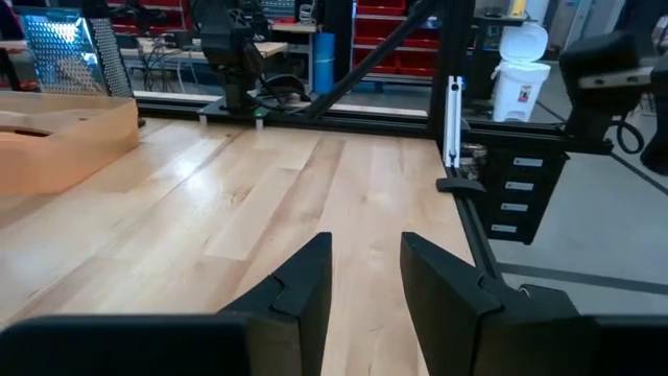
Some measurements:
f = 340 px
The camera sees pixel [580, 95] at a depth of 531 millimeters.
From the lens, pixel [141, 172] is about 440 millimeters away.
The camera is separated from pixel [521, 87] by 3383 millimeters.
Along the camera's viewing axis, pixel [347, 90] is 570 millimeters out.
